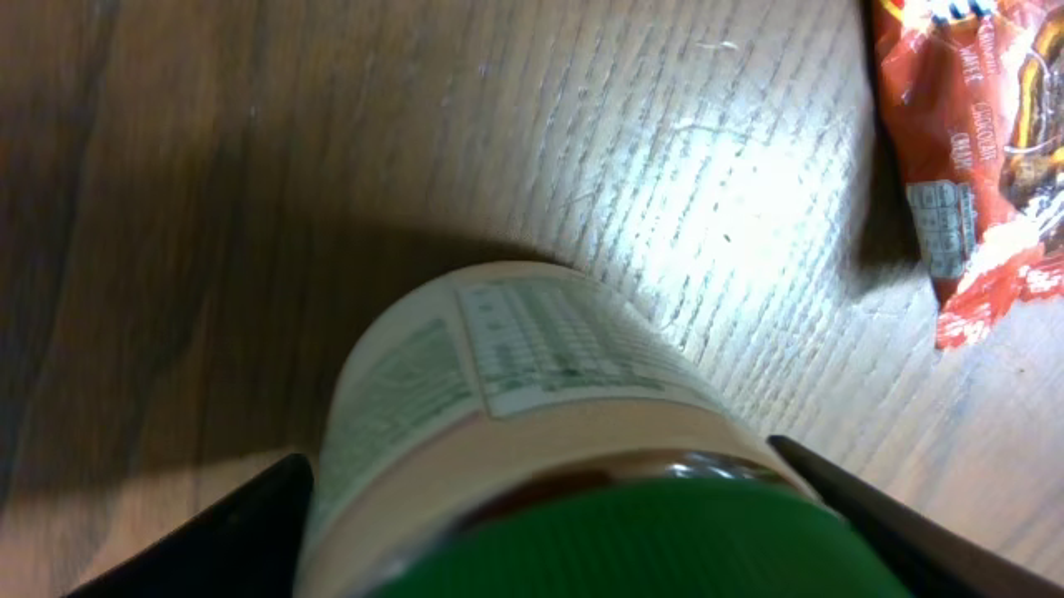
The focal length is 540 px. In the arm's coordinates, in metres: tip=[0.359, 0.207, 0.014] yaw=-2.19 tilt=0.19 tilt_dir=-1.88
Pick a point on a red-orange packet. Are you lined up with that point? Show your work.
Red-orange packet: pixel (970, 57)
Where the gripper would land: (507, 418)
Offset right in the image ~ 0.082 m
Offset up in the image ~ 0.072 m
Image right, in the arm's axes = (cos(yaw), sin(yaw)) = (cos(-2.19), sin(-2.19)) = (-0.580, -0.814)
Image up, in the arm's axes = (-sin(yaw), cos(yaw)) = (0.814, -0.580)
Move = offset right * image right + offset up * image up = 0.082 * (-0.580, -0.814) + 0.072 * (0.814, -0.580) = (0.011, -0.109) m
New position = tip + move = (0.359, 0.207) + (0.011, -0.109) = (0.370, 0.098) m
Length of the move = sqrt(0.011**2 + (-0.109)**2) = 0.110 m
Lined up (within 0.02 m)? 0.110 >= 0.02, so no
